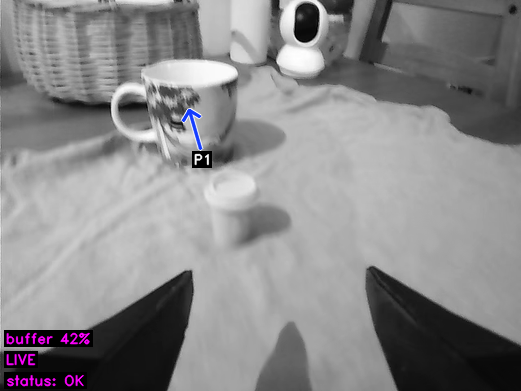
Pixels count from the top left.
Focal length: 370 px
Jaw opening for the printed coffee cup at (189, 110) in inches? ~4.2 inches
